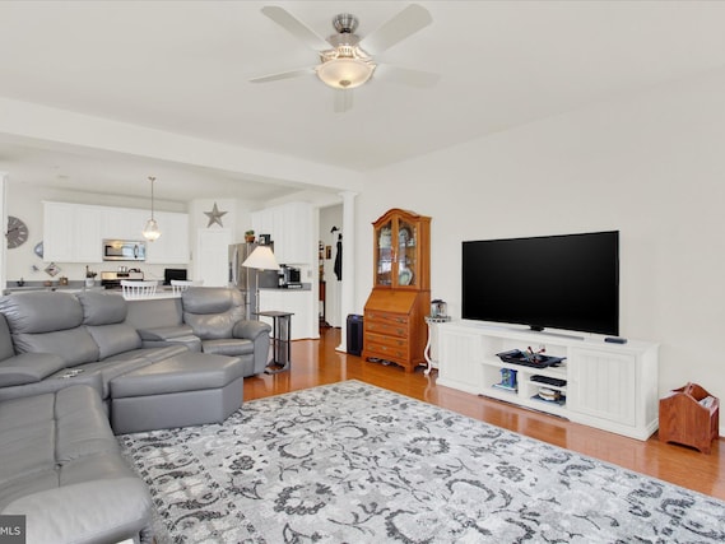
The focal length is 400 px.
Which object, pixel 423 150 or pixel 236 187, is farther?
pixel 236 187

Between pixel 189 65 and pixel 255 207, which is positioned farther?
pixel 255 207

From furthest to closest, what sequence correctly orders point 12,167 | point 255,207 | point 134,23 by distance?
1. point 255,207
2. point 12,167
3. point 134,23

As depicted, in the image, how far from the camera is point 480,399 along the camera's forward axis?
382 centimetres

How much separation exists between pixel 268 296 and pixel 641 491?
5.68m

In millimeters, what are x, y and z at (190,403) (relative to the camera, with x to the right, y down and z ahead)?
(-1292, 983, 2969)

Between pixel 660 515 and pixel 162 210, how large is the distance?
9205mm

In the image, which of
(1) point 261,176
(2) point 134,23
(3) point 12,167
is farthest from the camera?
(3) point 12,167

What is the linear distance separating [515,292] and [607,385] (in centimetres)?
106

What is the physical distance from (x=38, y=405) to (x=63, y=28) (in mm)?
2250

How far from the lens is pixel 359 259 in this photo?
19.5ft

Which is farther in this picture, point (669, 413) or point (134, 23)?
point (669, 413)

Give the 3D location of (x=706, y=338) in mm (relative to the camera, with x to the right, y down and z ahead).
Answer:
(2484, 479, 3035)

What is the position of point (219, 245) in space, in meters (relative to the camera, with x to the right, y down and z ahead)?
(-2.99, -0.56, 8.31)

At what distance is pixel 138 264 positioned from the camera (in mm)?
8375

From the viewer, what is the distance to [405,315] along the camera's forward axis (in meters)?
4.77

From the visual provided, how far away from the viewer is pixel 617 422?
10.1 ft

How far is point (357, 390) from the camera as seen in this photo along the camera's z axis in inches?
156

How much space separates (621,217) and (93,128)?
477 cm

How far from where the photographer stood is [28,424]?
1948 millimetres

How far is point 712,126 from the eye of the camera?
302cm

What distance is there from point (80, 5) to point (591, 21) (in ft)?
9.48

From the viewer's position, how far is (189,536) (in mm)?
1750
